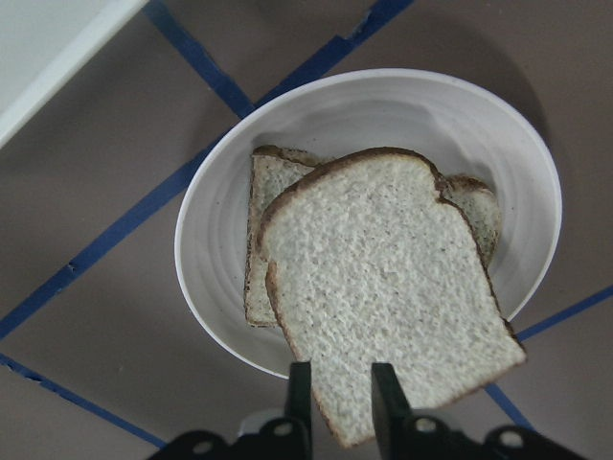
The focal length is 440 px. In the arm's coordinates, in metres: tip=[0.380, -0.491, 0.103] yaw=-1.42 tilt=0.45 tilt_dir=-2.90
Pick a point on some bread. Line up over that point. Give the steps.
Bread: pixel (377, 275)
Spot straight below the gripper: (329, 298)
Gap right in the image ~ 0.023 m
Gap up in the image ~ 0.009 m
Image right, in the arm's axes = (cos(yaw), sin(yaw)) = (cos(-1.42), sin(-1.42)) = (0.150, -0.989)
Image up, in the arm's axes = (-sin(yaw), cos(yaw)) = (0.989, 0.150)
Move = gap right * image right + gap up * image up = 0.023 * (0.150, -0.989) + 0.009 * (0.989, 0.150) = (0.012, -0.021) m
Target = tip + move = (0.380, -0.491) + (0.012, -0.021) = (0.392, -0.512) m
Distance to move = sqrt(0.012**2 + (-0.021)**2) = 0.024 m
Already lined up (within 0.02 m)? 0.024 >= 0.02, so no
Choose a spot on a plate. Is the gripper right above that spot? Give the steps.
Plate: pixel (437, 115)
Spot straight below the gripper: (329, 298)
Gap right in the image ~ 0.051 m
Gap up in the image ~ 0.073 m
Image right, in the arm's axes = (cos(yaw), sin(yaw)) = (cos(-1.42), sin(-1.42)) = (0.150, -0.989)
Image up, in the arm's axes = (-sin(yaw), cos(yaw)) = (0.989, 0.150)
Move = gap right * image right + gap up * image up = 0.051 * (0.150, -0.989) + 0.073 * (0.989, 0.150) = (0.080, -0.039) m
Target = tip + move = (0.380, -0.491) + (0.080, -0.039) = (0.460, -0.530) m
Distance to move = sqrt(0.080**2 + (-0.039)**2) = 0.089 m
Lined up (within 0.02 m)? 0.089 >= 0.02, so no
